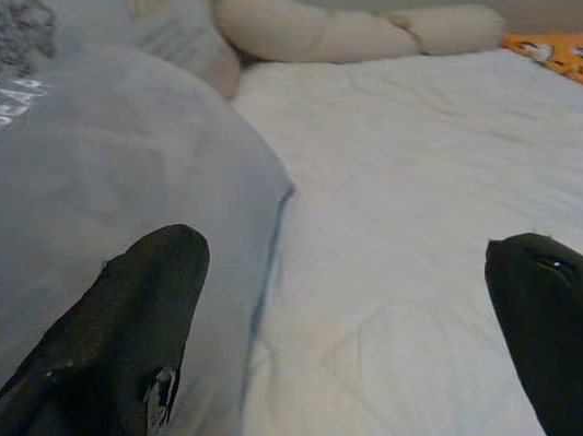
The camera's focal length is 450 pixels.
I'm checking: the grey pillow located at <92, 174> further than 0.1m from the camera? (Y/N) Y
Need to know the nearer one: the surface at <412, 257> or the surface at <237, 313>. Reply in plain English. Of the two, the surface at <412, 257> and the surface at <237, 313>, the one nearest the camera is the surface at <237, 313>.
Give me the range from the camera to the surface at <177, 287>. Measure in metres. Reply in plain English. Looking through the camera, the surface at <177, 287> is about 0.085m away.
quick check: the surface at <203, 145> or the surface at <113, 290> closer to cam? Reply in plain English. Of the surface at <113, 290> and the surface at <203, 145>, the one nearer the lens is the surface at <113, 290>.
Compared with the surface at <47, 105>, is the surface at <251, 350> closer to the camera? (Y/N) N
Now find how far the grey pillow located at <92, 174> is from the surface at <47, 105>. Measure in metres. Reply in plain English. As the crow flies, the surface at <47, 105> to the grey pillow located at <92, 174> is 0.061m.
